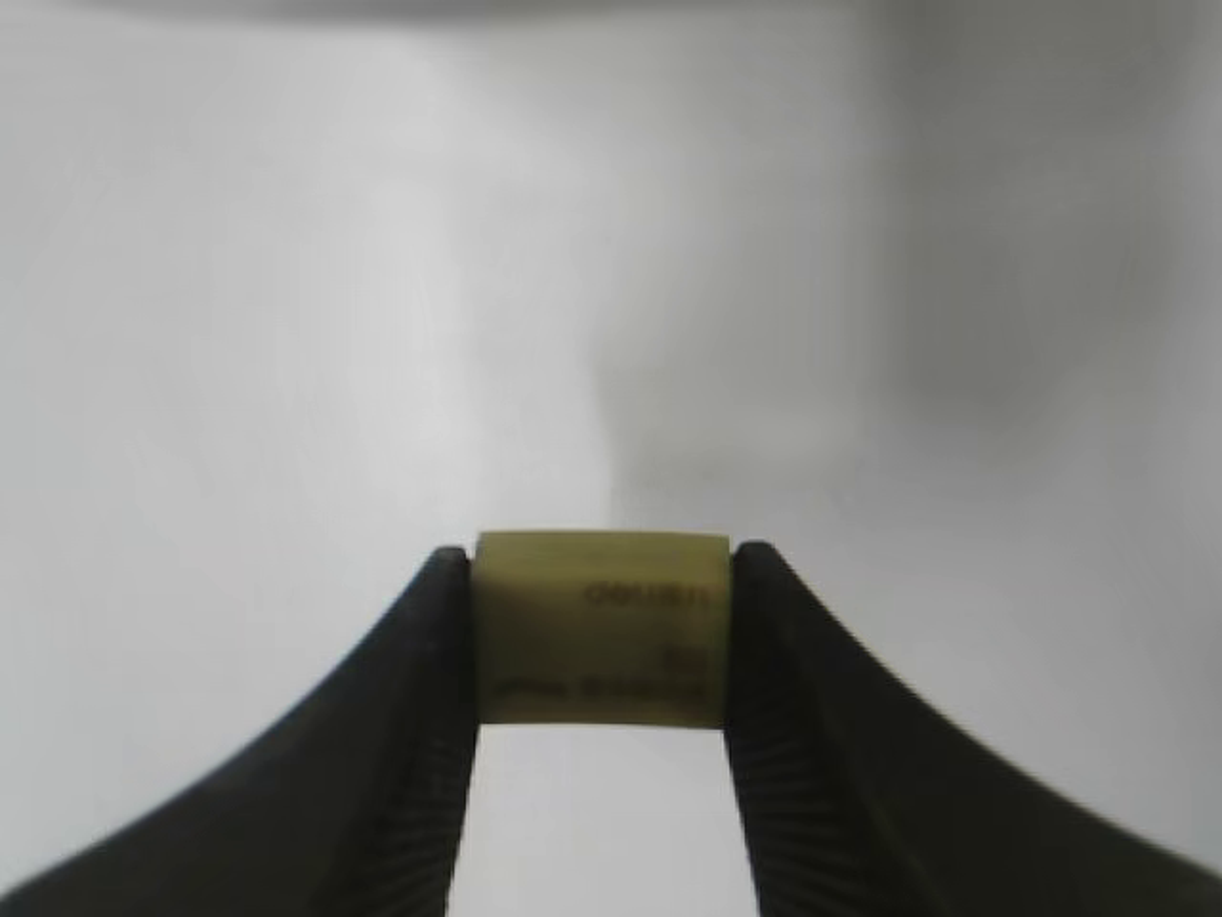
Judging by the image, how wide do you think the yellow eraser block located at (600, 625) is?
Answer:
2.9 cm
How much distance separates the camera from the yellow eraser block located at (600, 625)?
Answer:
10.6 cm
